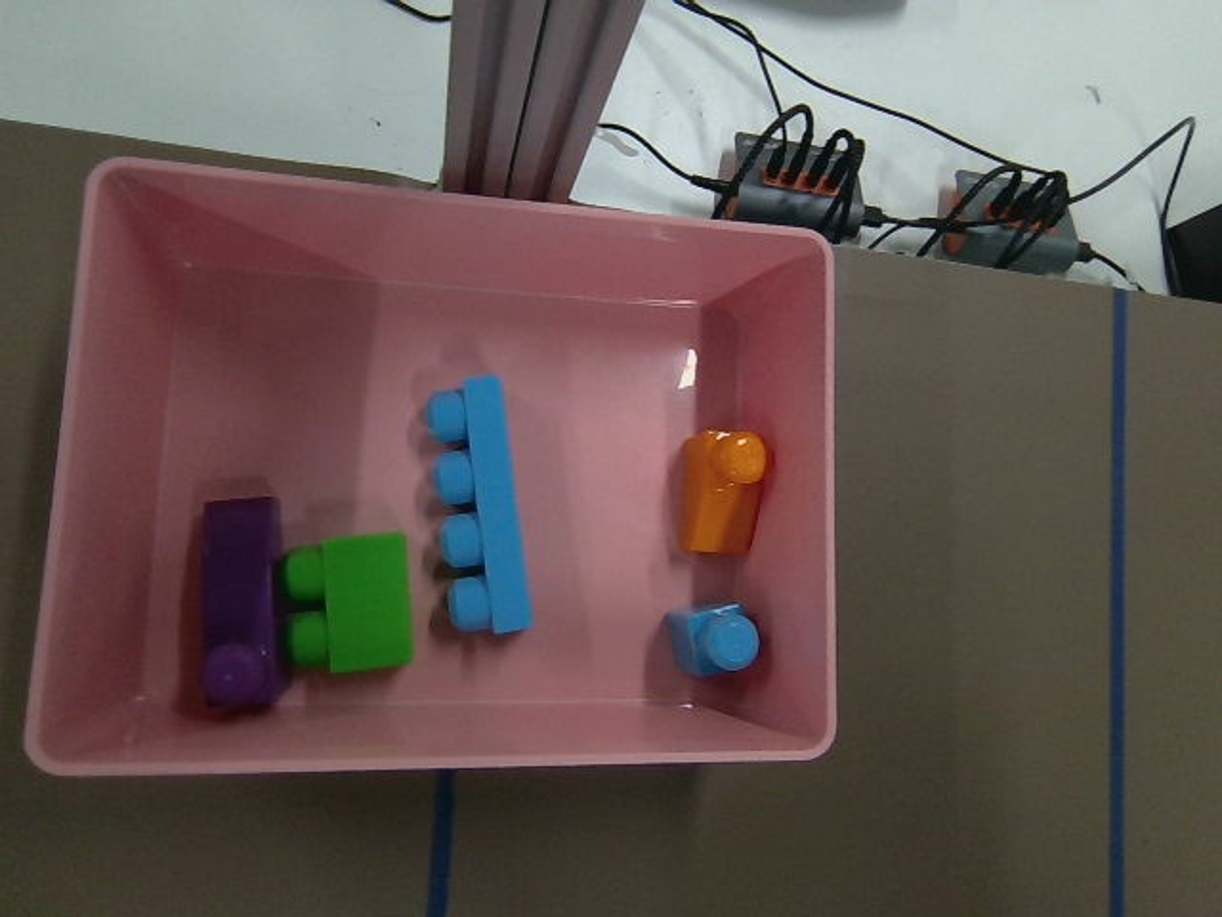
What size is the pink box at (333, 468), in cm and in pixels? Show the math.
Real size ~ 32.2 cm
Opposite edges: (58, 468), (831, 468)
Apparent size = 831 - 58 = 773 px
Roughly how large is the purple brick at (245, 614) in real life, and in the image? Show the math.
Real size ~ 9.6 cm
Opposite edges: (245, 499), (245, 705)
Apparent size = 705 - 499 = 206 px
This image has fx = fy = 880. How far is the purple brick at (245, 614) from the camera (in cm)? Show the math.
Distance from the camera = focal length * real size / apparent size = 880 * 9.6 / 206 = 41.0 cm
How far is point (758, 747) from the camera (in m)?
0.385
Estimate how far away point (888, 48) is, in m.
0.692
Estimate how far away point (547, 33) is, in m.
0.307
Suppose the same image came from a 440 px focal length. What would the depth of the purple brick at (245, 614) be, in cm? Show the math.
Distance from the camera = focal length * real size / apparent size = 440 * 9.6 / 206 = 20.5 cm
